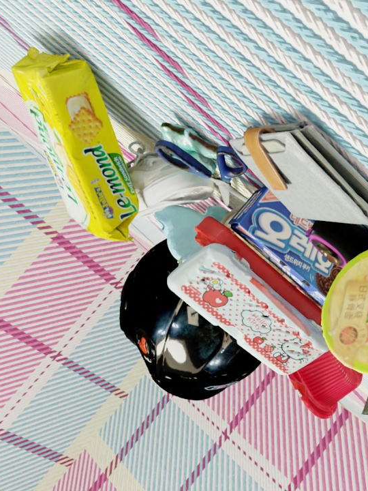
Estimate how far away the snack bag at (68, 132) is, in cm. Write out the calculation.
Endpoints: (36, 48), (112, 240)
Actual span ≈ 26.1 cm
Apparent span = √((112 - 36)² + (240 - 48)²) = 206 px
Focal length ≈ 630 px
Distance = focal length · actual span / apparent span = 630 · 26.1 / 206 = 79.8 cm
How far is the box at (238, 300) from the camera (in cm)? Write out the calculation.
Endpoints: (187, 257), (314, 360)
Actual span ≈ 18.3 cm
Apparent span = √((314 - 187)² + (360 - 257)²) = 164 px
Distance = focal length · actual span / apparent span = 630 · 18.3 / 164 = 70.3 cm
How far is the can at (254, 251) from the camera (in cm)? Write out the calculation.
Endpoints: (235, 210), (293, 285)
Actual span ≈ 12.2 cm
Apparent span = √((293 - 235)² + (285 - 210)²) = 95 px
Distance = focal length · actual span / apparent span = 630 · 12.2 / 95 = 80.9 cm
